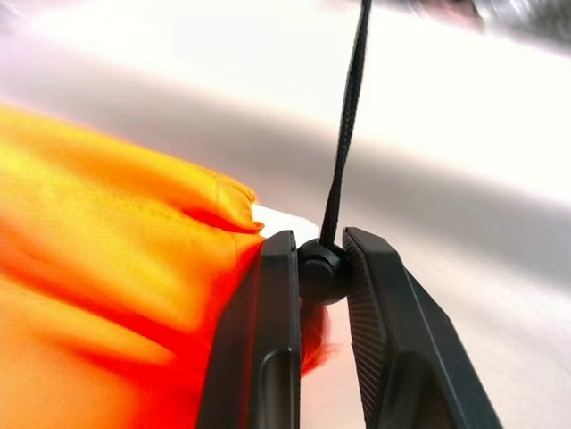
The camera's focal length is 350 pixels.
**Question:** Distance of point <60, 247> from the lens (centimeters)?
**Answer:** 8.3 cm

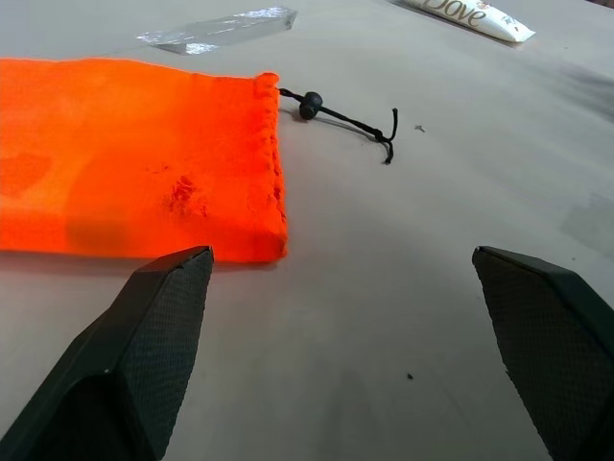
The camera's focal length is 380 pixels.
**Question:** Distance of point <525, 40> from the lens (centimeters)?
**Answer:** 40.1 cm

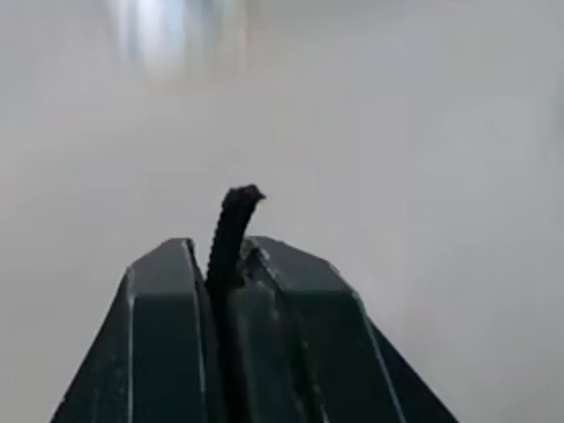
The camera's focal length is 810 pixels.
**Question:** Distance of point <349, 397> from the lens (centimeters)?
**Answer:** 6.7 cm

